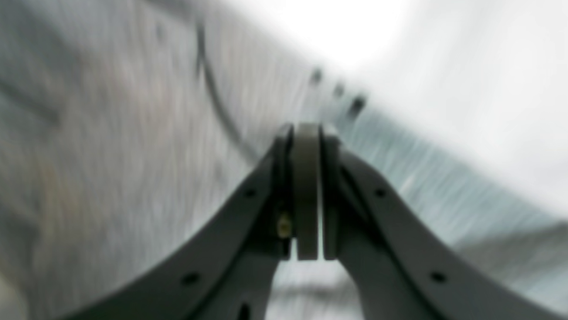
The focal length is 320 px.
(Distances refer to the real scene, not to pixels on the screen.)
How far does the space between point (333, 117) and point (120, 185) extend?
0.463ft

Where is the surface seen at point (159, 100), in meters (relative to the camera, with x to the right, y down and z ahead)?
(-0.078, -0.038, 0.213)

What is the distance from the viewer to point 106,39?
220mm

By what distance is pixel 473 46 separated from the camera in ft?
0.580

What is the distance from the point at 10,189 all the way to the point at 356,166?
0.810 ft

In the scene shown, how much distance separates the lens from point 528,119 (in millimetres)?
170

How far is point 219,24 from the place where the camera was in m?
0.206

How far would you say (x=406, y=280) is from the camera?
5.8cm

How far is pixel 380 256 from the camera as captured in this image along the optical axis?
0.070 meters

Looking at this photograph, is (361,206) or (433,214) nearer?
(361,206)

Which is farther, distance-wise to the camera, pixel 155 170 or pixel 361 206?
pixel 155 170

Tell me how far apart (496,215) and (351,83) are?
11.3 cm

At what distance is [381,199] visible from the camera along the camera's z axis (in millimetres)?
79

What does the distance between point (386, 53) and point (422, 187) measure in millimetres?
82

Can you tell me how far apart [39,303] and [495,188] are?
0.973 feet

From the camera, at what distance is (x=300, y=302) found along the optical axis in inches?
7.43

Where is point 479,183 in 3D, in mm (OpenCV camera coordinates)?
(112, 13, 173)

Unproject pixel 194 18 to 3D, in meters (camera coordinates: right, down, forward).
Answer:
(-0.056, -0.089, 0.209)

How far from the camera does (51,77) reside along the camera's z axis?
0.745ft
